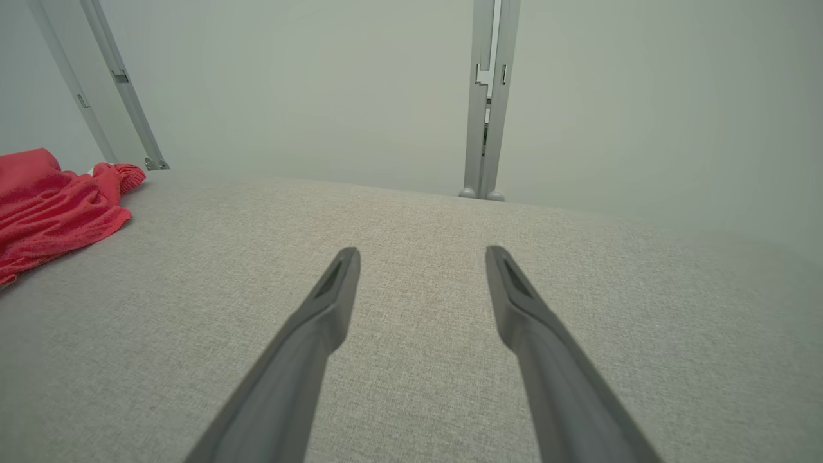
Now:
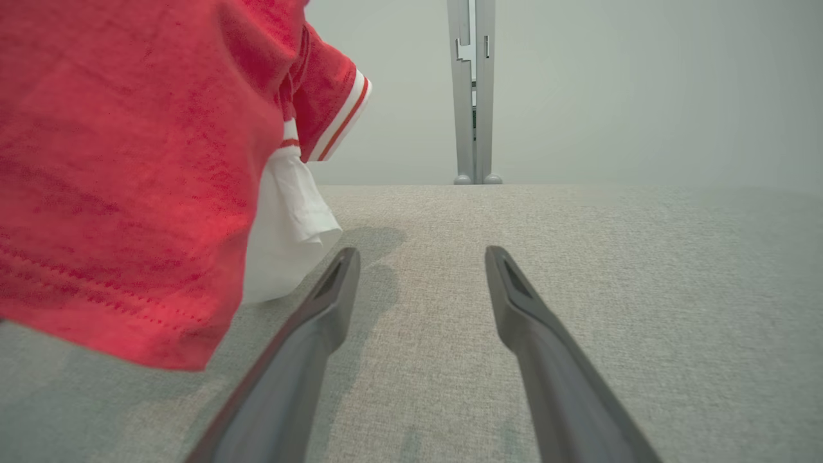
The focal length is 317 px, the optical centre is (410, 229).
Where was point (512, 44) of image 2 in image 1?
[527, 73]
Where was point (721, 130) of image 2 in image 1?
[711, 175]
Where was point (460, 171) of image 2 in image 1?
[466, 184]
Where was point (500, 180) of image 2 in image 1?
[502, 197]
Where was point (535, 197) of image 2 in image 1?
[531, 216]
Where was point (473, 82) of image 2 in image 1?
[488, 100]
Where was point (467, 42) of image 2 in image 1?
[486, 68]
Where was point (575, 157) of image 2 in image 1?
[574, 183]
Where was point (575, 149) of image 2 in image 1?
[575, 176]
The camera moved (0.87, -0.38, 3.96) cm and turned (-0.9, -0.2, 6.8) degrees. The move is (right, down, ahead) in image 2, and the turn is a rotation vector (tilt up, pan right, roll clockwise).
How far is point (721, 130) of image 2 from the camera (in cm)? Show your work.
Same point in image 1: (711, 175)
Lens distortion: too large to triangulate
Depth by eye ~ 50.5 cm
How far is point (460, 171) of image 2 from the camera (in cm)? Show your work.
Same point in image 1: (466, 184)
Lens distortion: small
Without the rotation = (466, 184) rotated by (0.9, 0.2, -6.8) degrees = (461, 172)
Shift in x = 461 - 460 = 1 px, too small to triangulate
Depth by eye ~ 67.2 cm
